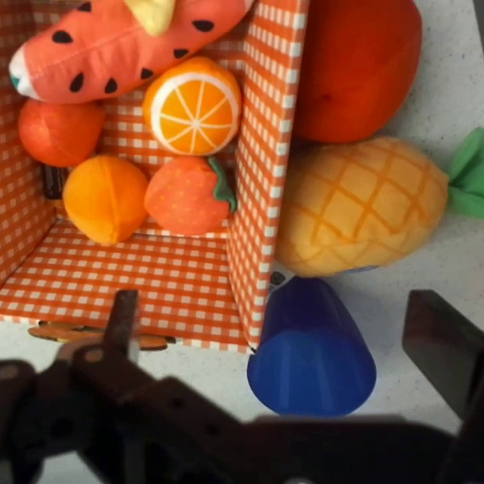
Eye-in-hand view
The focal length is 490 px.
Q1. Judging by the image, how wide do you think the toy orange seen at 191,103 is in millimeters? Answer in JSON.
A1. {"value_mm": 55}

Q2. Please tell me the depth of the toy orange seen at 191,103 as seen from the camera. Use millimeters. Answer in JSON.
A2. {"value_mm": 275}

